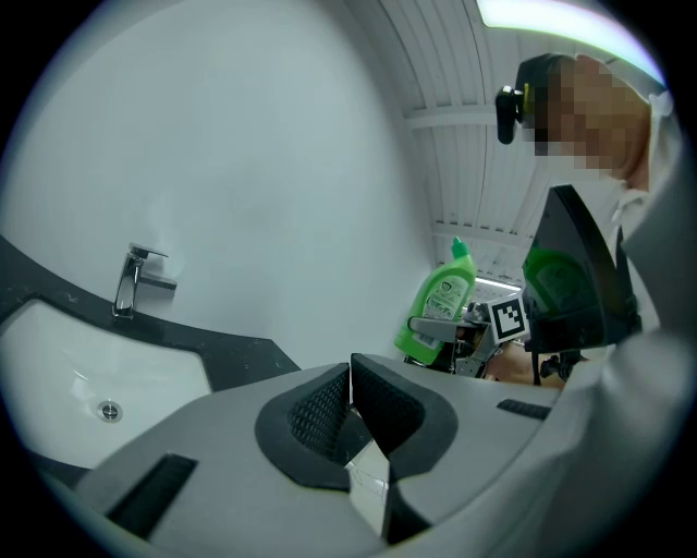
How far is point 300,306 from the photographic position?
70.3 cm

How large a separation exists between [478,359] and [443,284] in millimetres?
135

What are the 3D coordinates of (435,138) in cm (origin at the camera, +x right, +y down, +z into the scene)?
(84.3, -135.0, 121.9)

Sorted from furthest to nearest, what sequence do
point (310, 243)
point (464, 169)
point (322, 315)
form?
point (464, 169), point (322, 315), point (310, 243)

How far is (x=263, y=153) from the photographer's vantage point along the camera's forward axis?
415mm

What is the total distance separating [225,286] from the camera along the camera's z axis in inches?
17.40

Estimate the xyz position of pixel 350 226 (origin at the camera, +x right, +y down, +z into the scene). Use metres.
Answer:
(0.006, -0.268, 0.853)

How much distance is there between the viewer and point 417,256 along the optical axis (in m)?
2.032

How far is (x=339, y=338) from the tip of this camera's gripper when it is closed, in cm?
97.3

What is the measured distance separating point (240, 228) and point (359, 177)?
0.674 metres

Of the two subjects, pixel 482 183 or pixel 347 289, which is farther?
pixel 482 183

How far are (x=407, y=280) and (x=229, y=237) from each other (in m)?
1.861

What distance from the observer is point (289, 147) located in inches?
18.66

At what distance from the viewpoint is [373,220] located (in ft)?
3.340

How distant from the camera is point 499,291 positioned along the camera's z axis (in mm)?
3496

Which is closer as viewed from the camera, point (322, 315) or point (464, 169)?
point (322, 315)

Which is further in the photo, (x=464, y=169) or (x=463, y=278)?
(x=464, y=169)

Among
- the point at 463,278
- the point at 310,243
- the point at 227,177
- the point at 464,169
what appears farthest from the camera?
the point at 464,169

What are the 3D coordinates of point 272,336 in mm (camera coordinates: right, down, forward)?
(-312, 245, 616)

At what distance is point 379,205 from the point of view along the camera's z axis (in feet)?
3.419

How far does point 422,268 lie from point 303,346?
216.3 centimetres

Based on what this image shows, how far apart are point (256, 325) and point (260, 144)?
62.0cm

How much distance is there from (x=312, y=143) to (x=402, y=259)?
51.67 inches

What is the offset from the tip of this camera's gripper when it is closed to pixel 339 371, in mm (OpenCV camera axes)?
(-14, 4, -19)

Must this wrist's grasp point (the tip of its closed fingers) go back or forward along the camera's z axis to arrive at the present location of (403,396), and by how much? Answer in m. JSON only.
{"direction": "back", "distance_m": 0.047}

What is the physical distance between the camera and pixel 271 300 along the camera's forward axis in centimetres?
58.5

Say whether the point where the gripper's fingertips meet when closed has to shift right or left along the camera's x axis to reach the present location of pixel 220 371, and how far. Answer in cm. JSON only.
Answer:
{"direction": "left", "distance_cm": 29.5}
